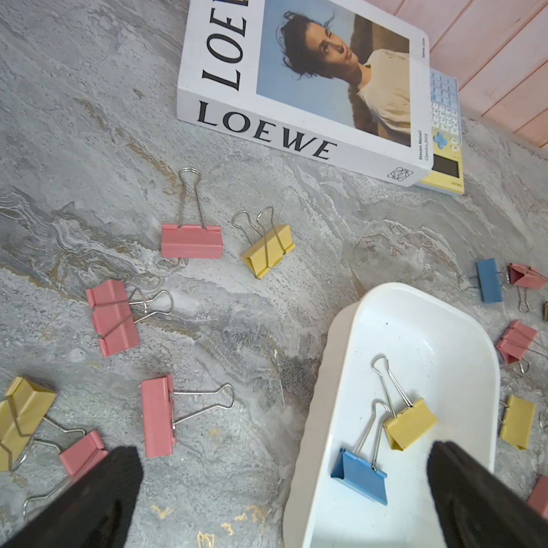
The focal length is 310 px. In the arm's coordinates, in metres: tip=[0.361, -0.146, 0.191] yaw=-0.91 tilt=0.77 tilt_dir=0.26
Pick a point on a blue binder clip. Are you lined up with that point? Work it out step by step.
Blue binder clip: pixel (357, 472)
Going straight down, the gripper lands at: (210, 392)
Gap right in the picture ~ 0.128 m
Gap up in the picture ~ -0.067 m
Picture right, in the arm's axes = (cos(yaw), sin(yaw)) = (cos(-0.91), sin(-0.91)) = (0.614, -0.790)
Picture up, in the arm's axes = (-sin(yaw), cos(yaw)) = (0.790, 0.614)
Move = gap right * picture right + gap up * picture up = 0.128 * (0.614, -0.790) + (-0.067) * (0.790, 0.614) = (0.026, -0.142) m
Goal = tip + move = (0.361, -0.146) + (0.026, -0.142) = (0.387, -0.288) m
Length of the move = sqrt(0.026**2 + (-0.142)**2) = 0.144 m
Lined up (within 0.02 m)? 0.144 >= 0.02, so no
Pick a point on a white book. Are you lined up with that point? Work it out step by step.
White book: pixel (305, 76)
Going straight down, the gripper lands at: (210, 392)
Gap right in the picture ~ 0.069 m
Gap up in the picture ~ 0.273 m
Picture right, in the arm's axes = (cos(yaw), sin(yaw)) = (cos(-0.91), sin(-0.91)) = (0.614, -0.790)
Picture up, in the arm's axes = (-sin(yaw), cos(yaw)) = (0.790, 0.614)
Move = gap right * picture right + gap up * picture up = 0.069 * (0.614, -0.790) + 0.273 * (0.790, 0.614) = (0.258, 0.113) m
Goal = tip + move = (0.361, -0.146) + (0.258, 0.113) = (0.619, -0.033) m
Length of the move = sqrt(0.258**2 + 0.113**2) = 0.282 m
Lined up (within 0.02 m)? 0.282 >= 0.02, so no
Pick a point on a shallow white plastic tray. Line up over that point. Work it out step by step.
Shallow white plastic tray: pixel (433, 341)
Going straight down, the gripper lands at: (210, 392)
Gap right in the picture ~ 0.222 m
Gap up in the picture ~ 0.041 m
Picture right, in the arm's axes = (cos(yaw), sin(yaw)) = (cos(-0.91), sin(-0.91)) = (0.614, -0.790)
Picture up, in the arm's axes = (-sin(yaw), cos(yaw)) = (0.790, 0.614)
Move = gap right * picture right + gap up * picture up = 0.222 * (0.614, -0.790) + 0.041 * (0.790, 0.614) = (0.169, -0.150) m
Goal = tip + move = (0.361, -0.146) + (0.169, -0.150) = (0.530, -0.296) m
Length of the move = sqrt(0.169**2 + (-0.150)**2) = 0.226 m
Already lined up (within 0.02 m)? 0.226 >= 0.02, so no
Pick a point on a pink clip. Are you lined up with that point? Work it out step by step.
Pink clip: pixel (545, 495)
Going straight down, the gripper lands at: (210, 392)
Gap right in the picture ~ 0.377 m
Gap up in the picture ~ -0.117 m
Picture right, in the arm's axes = (cos(yaw), sin(yaw)) = (cos(-0.91), sin(-0.91)) = (0.614, -0.790)
Picture up, in the arm's axes = (-sin(yaw), cos(yaw)) = (0.790, 0.614)
Move = gap right * picture right + gap up * picture up = 0.377 * (0.614, -0.790) + (-0.117) * (0.790, 0.614) = (0.139, -0.370) m
Goal = tip + move = (0.361, -0.146) + (0.139, -0.370) = (0.500, -0.516) m
Length of the move = sqrt(0.139**2 + (-0.370)**2) = 0.395 m
Lined up (within 0.02 m)? 0.395 >= 0.02, so no
